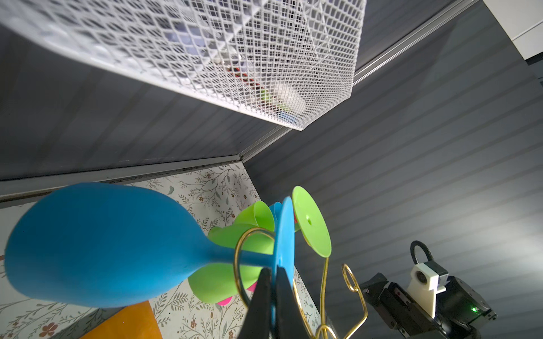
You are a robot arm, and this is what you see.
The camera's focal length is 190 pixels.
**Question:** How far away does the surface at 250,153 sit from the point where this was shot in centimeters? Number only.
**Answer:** 88.3

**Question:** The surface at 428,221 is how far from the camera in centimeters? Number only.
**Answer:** 67.2

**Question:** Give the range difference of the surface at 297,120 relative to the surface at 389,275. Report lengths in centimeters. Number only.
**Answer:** -41.1

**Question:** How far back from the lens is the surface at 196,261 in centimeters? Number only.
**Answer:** 11.8

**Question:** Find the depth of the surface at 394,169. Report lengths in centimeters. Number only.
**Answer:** 69.2

